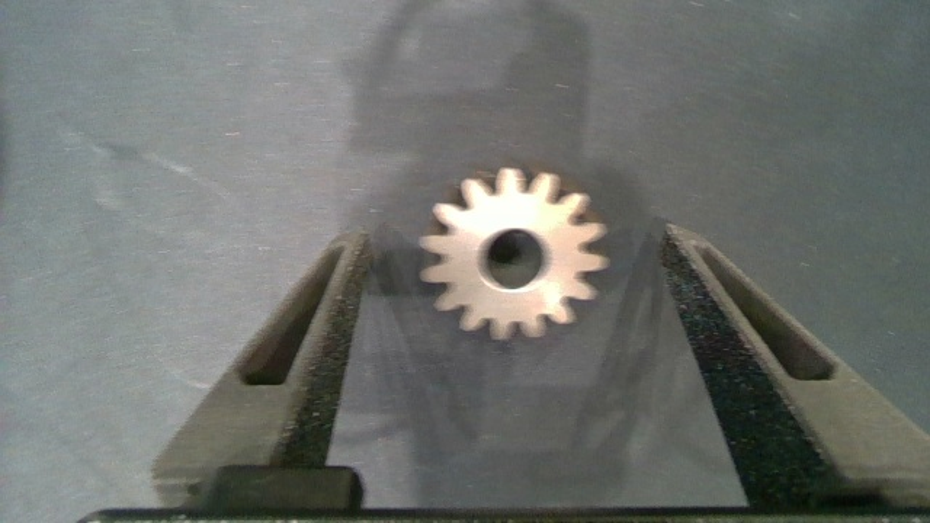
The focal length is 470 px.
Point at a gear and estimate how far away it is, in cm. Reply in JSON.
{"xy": [515, 215], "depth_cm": 11.4}
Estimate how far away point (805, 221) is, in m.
0.132
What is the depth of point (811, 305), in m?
0.142
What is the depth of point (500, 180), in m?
0.114
